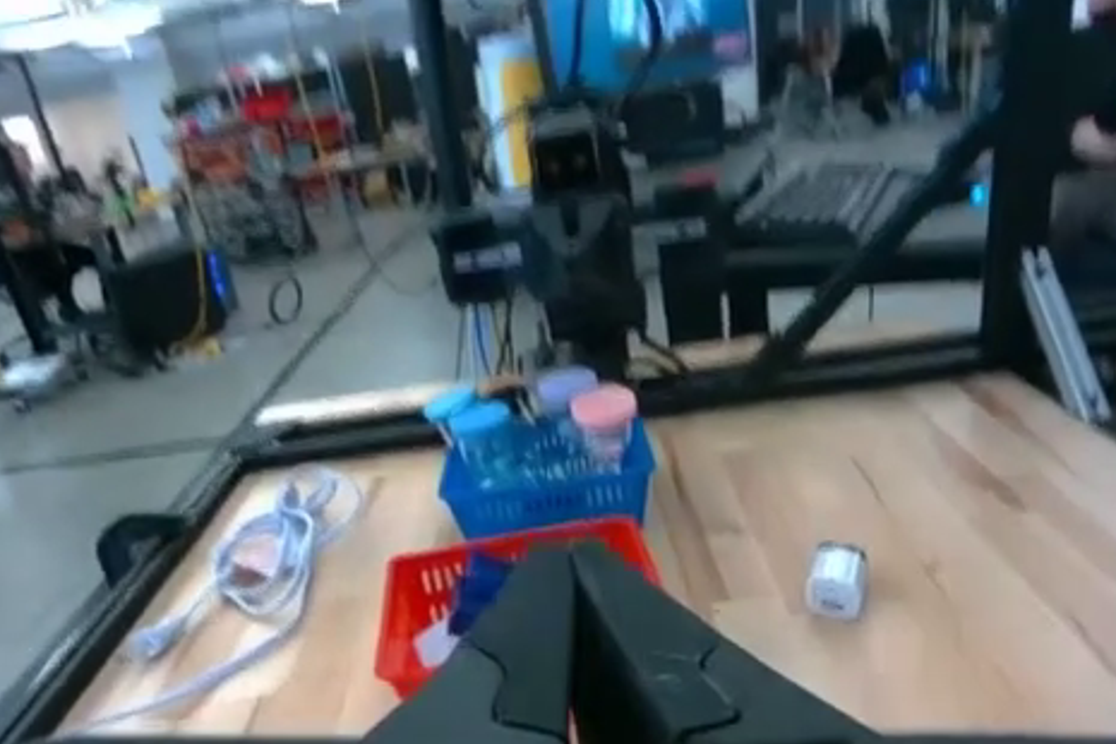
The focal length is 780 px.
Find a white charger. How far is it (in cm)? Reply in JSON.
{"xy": [838, 567], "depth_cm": 43.6}
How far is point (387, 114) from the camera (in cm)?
472.0
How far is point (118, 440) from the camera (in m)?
3.266
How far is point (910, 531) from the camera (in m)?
0.499
